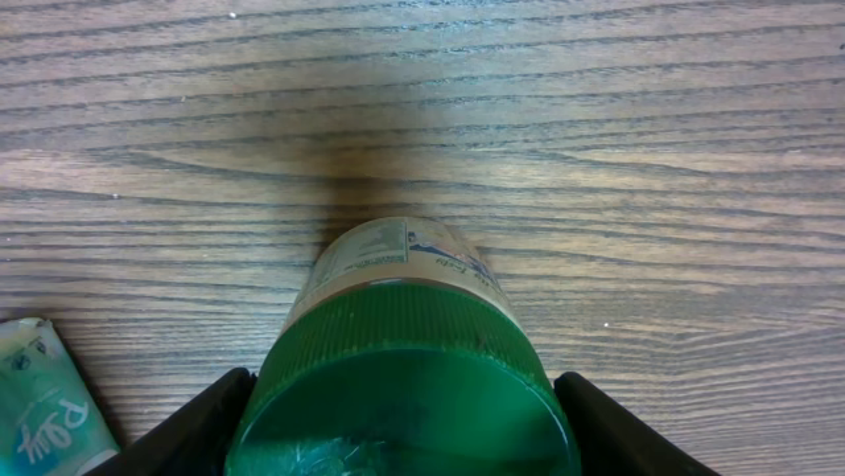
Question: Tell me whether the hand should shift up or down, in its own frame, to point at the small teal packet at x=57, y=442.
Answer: It's down in the gripper's frame.

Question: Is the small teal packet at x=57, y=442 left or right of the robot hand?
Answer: Left, as far as I can tell.

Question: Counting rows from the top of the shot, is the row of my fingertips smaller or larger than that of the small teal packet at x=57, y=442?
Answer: The row number is smaller for the fingertips.

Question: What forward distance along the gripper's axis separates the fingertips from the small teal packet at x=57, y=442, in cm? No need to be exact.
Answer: 2 cm.

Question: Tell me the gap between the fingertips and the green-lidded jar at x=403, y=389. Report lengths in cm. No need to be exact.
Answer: The gap is 2 cm.

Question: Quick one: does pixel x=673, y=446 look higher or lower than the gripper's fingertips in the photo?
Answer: Pixel x=673, y=446 is lower in the photo.

